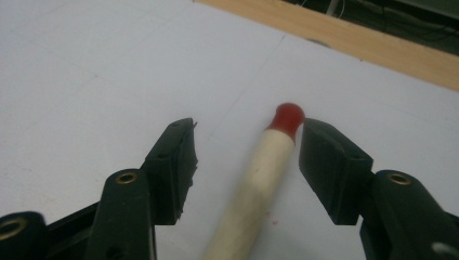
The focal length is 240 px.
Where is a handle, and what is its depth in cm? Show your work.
Location: (254, 183)
Edges: (241, 178), (275, 195)
Size in pixels = sqrt((275 - 241)^2 + (195 - 178)^2) = 38 px
Real size ≈ 2.3 cm
Depth = focal length * real size / size in pixels = 240 * 2.3 / 38 = 14.5 cm
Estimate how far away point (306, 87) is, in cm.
20.9
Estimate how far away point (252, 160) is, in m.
0.147
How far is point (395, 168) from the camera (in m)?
0.168
